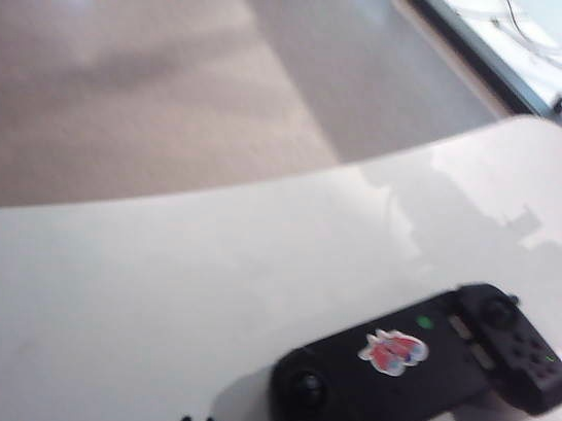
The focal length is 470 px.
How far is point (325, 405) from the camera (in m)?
0.317
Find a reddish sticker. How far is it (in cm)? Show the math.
Location: (391, 352)
Endpoints: (368, 341), (417, 364)
Span in the image = sqrt((417 - 368)^2 + (364 - 341)^2) = 54 px
Real span: about 3.9 cm
Distance = focal length * real span / span in the image = 470 * 3.9 / 54 = 33.9 cm
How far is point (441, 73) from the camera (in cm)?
182.3
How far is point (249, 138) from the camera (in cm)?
152.8
